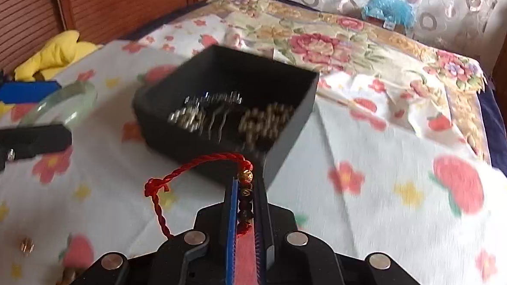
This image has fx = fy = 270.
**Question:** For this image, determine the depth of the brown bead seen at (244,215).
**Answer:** 113 millimeters

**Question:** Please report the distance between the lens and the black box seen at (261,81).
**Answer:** 286 millimeters

